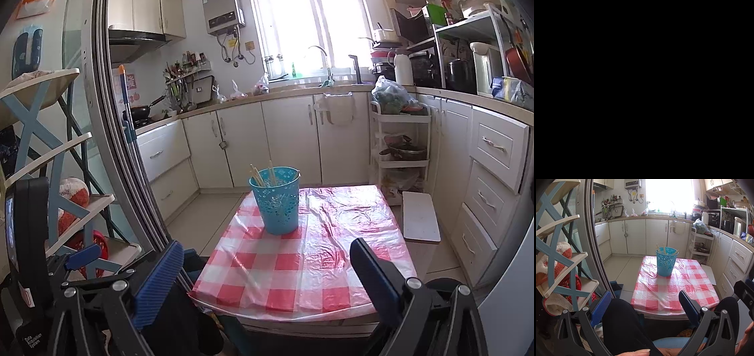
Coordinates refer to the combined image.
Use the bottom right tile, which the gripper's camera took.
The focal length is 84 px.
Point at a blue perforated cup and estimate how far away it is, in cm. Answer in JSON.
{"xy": [666, 261], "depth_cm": 45.3}
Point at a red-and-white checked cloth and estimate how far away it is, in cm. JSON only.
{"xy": [676, 287], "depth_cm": 43.9}
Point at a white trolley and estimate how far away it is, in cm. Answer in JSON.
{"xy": [699, 246], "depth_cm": 107.2}
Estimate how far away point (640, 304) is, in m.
0.35
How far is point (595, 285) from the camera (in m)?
0.35
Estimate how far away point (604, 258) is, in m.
1.46
